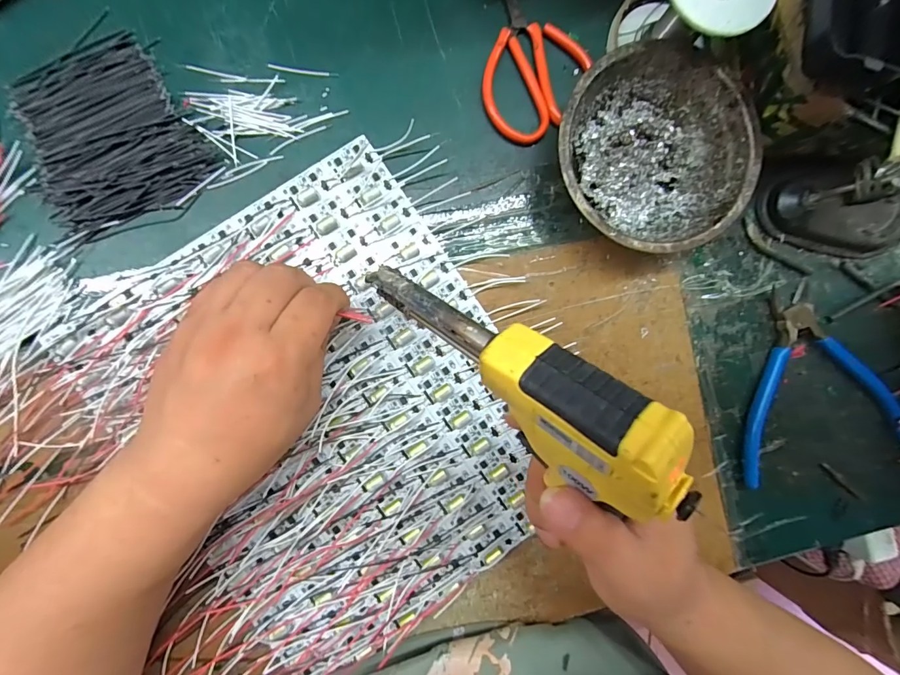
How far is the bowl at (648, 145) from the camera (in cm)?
26.8
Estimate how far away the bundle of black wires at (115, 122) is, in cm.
25.6
